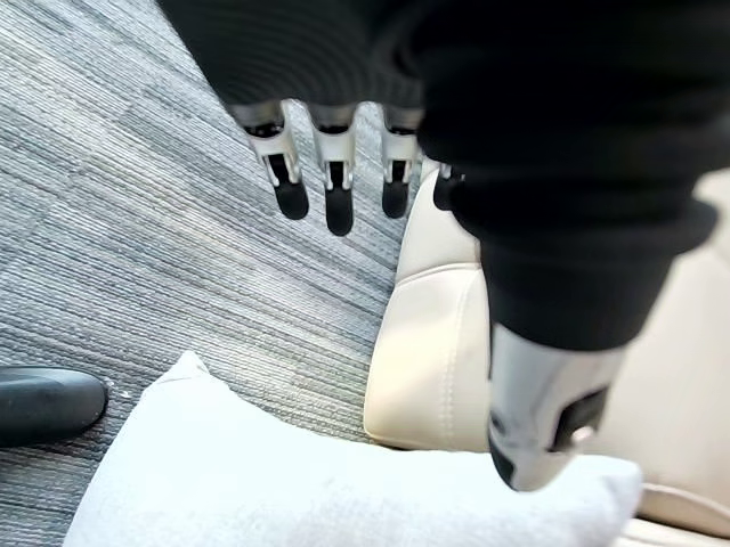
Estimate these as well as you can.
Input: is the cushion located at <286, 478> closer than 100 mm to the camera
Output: no
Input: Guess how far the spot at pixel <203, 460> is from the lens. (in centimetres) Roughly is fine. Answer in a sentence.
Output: The spot at pixel <203, 460> appears at a camera distance of 24 cm.
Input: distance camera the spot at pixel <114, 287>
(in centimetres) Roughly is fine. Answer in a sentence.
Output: The estimated depth of the spot at pixel <114, 287> from the camera is 37 cm.
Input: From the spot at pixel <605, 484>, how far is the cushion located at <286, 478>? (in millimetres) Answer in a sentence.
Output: Measured in 3D, the distance from the spot at pixel <605, 484> to the cushion located at <286, 478> is 161 mm.
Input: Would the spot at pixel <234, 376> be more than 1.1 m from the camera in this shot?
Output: no
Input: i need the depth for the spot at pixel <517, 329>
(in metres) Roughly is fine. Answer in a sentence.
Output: Relative to the camera, the spot at pixel <517, 329> sits at a depth of 0.07 m.
